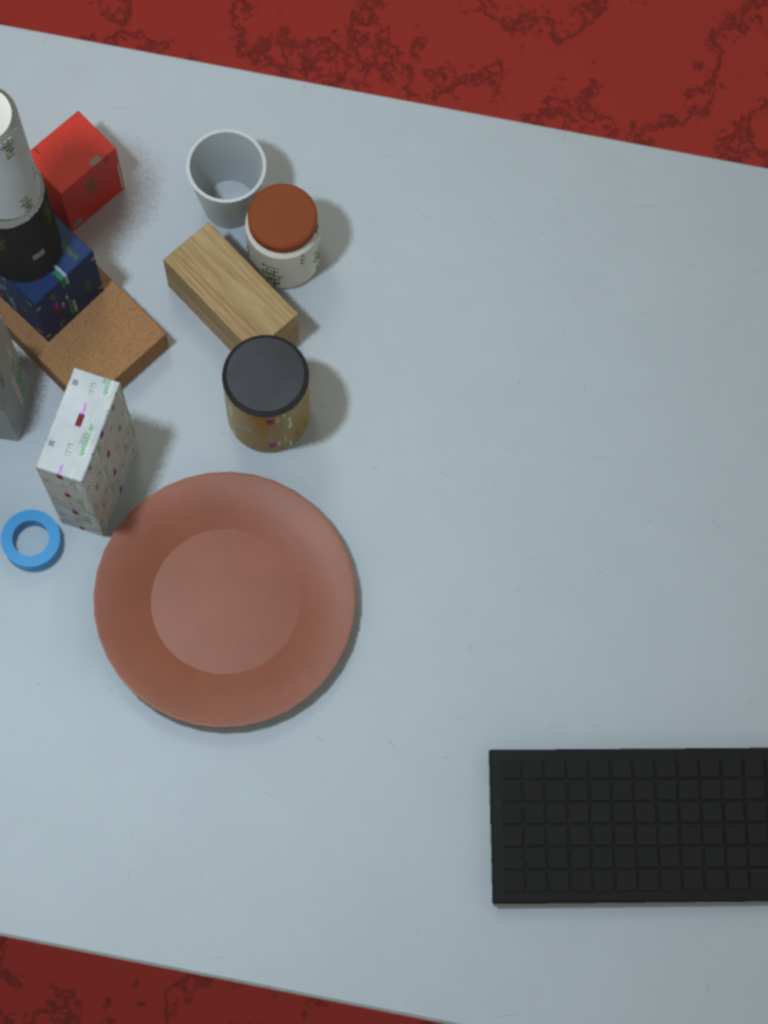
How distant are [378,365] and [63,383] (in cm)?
28.3

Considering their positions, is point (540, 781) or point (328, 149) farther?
point (328, 149)

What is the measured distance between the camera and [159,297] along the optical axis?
1.89m

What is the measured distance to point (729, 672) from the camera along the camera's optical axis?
181.1cm

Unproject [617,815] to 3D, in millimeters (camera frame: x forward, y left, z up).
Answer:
(1758, -199, -258)

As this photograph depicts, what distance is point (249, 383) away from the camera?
175.2cm

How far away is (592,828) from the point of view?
69.07 inches

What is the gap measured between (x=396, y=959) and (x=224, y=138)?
736 millimetres

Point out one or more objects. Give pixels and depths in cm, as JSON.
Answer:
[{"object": "cup", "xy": [226, 175], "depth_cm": 190.7}, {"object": "box", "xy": [78, 170], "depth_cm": 182.5}]

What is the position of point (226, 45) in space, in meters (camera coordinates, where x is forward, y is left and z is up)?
(2.768, 0.211, 0.625)

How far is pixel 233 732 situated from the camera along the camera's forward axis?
5.853 feet

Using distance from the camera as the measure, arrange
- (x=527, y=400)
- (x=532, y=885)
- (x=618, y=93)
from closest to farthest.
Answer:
1. (x=532, y=885)
2. (x=527, y=400)
3. (x=618, y=93)

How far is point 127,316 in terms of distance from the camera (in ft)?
6.04

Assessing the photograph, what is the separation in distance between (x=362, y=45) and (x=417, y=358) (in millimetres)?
1020

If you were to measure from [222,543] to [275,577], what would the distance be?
56mm

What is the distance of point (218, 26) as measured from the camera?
277.5cm

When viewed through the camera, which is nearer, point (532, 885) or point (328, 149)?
point (532, 885)

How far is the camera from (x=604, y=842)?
175.1 centimetres
